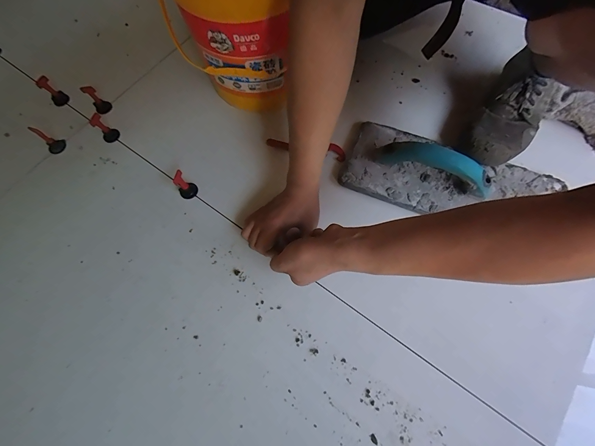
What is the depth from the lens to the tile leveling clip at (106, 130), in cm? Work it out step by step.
Opposite edges: (90, 117), (117, 140)
Real span parallel to the image plane ≈ 6.8 cm
Span in the image = √((117 - 90)² + (140 - 117)²) = 35 px
Focal length ≈ 280 px
Distance = focal length · real span / span in the image = 280 · 6.8 / 35 = 54.4 cm
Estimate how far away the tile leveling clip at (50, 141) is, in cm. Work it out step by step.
Opposite edges: (27, 128), (66, 143)
Real span parallel to the image plane ≈ 7.9 cm
Span in the image = √((66 - 27)² + (143 - 128)²) = 42 px
Distance = focal length · real span / span in the image = 280 · 7.9 / 42 = 52.7 cm
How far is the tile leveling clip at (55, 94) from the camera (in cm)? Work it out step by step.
Opposite edges: (37, 79), (67, 104)
Real span parallel to the image plane ≈ 8.0 cm
Span in the image = √((67 - 37)² + (104 - 79)²) = 39 px
Distance = focal length · real span / span in the image = 280 · 8.0 / 39 = 57.4 cm
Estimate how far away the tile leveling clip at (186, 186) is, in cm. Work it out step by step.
Opposite edges: (174, 175), (196, 195)
Real span parallel to the image plane ≈ 5.1 cm
Span in the image = √((196 - 174)² + (195 - 175)²) = 30 px
Distance = focal length · real span / span in the image = 280 · 5.1 / 30 = 47.6 cm
